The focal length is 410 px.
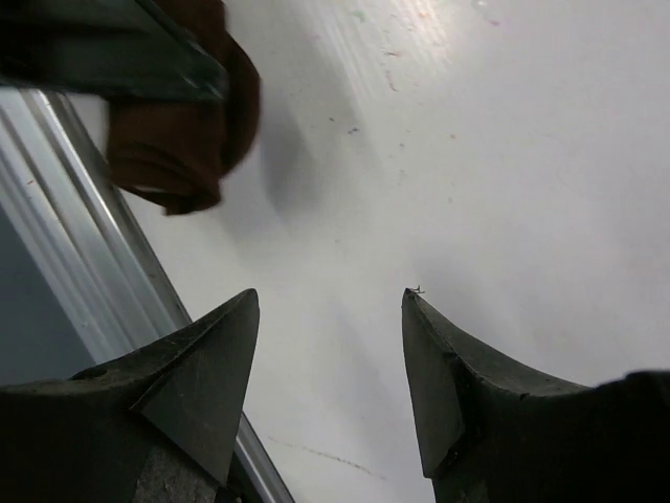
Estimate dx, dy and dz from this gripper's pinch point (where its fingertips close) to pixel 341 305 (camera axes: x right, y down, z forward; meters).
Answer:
(0.004, 0.022, 0.148)

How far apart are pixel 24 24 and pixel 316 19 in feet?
0.520

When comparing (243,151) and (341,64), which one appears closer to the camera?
(243,151)

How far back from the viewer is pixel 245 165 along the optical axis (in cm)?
28.8

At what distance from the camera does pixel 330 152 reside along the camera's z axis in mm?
274

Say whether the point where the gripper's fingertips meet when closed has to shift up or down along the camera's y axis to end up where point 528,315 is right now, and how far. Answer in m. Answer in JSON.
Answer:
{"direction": "down", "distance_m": 0.026}

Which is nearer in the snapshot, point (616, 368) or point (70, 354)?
point (616, 368)

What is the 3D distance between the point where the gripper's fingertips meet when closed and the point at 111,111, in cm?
12.4

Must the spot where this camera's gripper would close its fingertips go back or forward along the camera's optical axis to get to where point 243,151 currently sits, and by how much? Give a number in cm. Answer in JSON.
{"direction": "forward", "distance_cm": 5.8}

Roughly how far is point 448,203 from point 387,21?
0.387 feet

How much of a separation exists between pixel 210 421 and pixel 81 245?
0.293 m

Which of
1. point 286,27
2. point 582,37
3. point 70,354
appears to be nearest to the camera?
point 582,37

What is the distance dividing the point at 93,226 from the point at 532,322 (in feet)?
1.093

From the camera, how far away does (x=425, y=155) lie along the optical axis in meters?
0.262

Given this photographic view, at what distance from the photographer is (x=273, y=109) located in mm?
275

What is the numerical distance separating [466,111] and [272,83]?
12.7cm

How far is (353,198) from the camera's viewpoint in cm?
27.8

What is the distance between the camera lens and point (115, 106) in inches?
6.80

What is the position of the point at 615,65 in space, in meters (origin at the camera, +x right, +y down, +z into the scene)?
(0.154, -0.104, 0.230)

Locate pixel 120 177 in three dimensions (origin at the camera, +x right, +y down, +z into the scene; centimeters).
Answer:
(-9.7, -3.1, 17.8)

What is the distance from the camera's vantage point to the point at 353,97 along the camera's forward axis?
26.3 centimetres

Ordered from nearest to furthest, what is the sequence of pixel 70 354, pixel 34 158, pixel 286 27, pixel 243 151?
pixel 243 151
pixel 286 27
pixel 34 158
pixel 70 354

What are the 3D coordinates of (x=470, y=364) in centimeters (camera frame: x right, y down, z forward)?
(2.6, 2.3, 8.3)

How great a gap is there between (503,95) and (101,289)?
1.085 ft

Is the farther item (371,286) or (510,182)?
(371,286)

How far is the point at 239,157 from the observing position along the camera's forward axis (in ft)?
0.684

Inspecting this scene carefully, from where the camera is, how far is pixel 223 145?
7.76 inches
